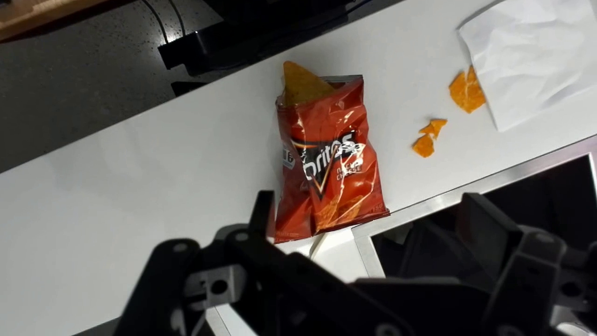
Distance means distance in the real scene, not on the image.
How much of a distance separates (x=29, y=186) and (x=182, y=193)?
164 millimetres

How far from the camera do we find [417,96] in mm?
350

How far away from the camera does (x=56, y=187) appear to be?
0.369m

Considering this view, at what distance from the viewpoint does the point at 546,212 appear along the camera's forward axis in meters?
0.387

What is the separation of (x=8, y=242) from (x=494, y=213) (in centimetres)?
47.7

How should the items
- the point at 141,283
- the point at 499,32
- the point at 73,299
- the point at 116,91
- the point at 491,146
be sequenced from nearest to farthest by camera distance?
the point at 141,283
the point at 499,32
the point at 491,146
the point at 73,299
the point at 116,91

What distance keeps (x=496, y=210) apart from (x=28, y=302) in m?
0.497

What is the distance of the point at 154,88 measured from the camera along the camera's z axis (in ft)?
4.103

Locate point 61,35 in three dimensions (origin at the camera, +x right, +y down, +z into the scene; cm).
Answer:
(-84.5, -47.4, 120.7)

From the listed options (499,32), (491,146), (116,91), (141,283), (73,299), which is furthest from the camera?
(116,91)

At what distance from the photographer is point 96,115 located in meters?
1.279

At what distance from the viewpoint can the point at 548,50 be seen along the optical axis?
1.113 feet

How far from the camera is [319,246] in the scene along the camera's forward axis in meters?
0.380

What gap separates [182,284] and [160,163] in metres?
0.298

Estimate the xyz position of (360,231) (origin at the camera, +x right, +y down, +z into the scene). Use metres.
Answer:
(0.067, 0.070, 0.384)

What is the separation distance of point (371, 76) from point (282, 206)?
6.17 inches

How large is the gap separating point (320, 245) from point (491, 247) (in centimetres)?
25.8

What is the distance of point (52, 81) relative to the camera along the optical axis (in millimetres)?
1246

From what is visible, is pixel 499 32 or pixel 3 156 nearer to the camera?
pixel 499 32

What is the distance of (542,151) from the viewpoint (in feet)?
1.204

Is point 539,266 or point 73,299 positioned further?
point 73,299

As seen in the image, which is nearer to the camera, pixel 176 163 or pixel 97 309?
pixel 176 163

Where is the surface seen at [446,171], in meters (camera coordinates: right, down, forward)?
(0.157, 0.002, 0.370)
